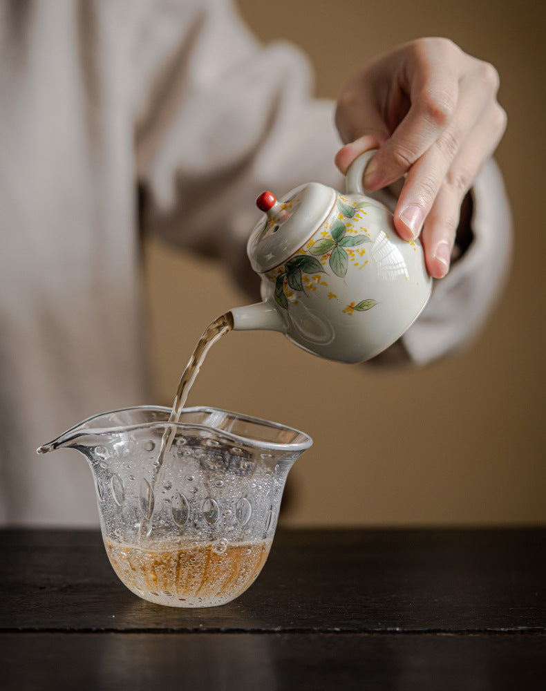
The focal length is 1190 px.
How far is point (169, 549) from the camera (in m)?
0.517
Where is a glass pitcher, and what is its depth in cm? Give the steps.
Location: (186, 497)
Opposite edges: (64, 433), (271, 541)
Size in the image = √((271 - 64)² + (541 - 433)²) = 233 px
Actual size ≈ 10.4 cm
Depth = focal length · actual size / size in the image = 1190 · 10.4 / 233 = 53.1 cm
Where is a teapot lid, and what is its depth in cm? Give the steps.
Location: (287, 223)
Opposite edges: (250, 262), (325, 185)
Size in the image = √((325 - 250)² + (262 - 185)²) = 107 px
Actual size ≈ 5.0 cm
Depth = focal length · actual size / size in the image = 1190 · 5.0 / 107 = 55.6 cm
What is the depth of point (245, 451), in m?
0.526
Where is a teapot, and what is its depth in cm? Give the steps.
Location: (334, 271)
Opposite edges: (263, 192), (394, 341)
Size in the image = √((394 - 263)² + (341 - 192)²) = 198 px
Actual size ≈ 9.3 cm
Depth = focal length · actual size / size in the image = 1190 · 9.3 / 198 = 55.9 cm
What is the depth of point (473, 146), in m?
0.655
